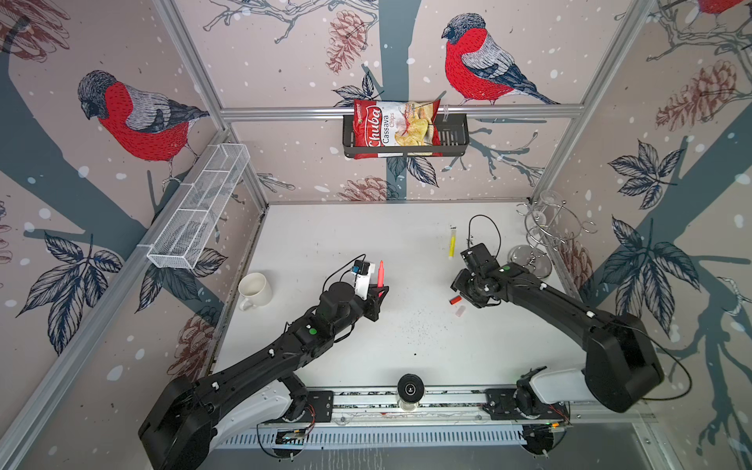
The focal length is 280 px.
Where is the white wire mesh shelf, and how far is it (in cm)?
(179, 246), 70.7 cm
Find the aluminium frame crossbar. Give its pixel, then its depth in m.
(226, 112), 0.937 m
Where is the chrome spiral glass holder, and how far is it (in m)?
(552, 225), 1.152 m
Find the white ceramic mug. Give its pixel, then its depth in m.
(255, 289), 0.894 m
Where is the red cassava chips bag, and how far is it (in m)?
(377, 123), 0.891 m
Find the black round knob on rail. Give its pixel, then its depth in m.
(410, 387), 0.672 m
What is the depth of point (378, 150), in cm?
91.3
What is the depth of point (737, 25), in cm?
52.7
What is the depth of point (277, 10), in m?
0.759
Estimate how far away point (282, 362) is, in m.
0.525
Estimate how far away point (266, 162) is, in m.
1.127
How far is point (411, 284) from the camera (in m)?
0.983
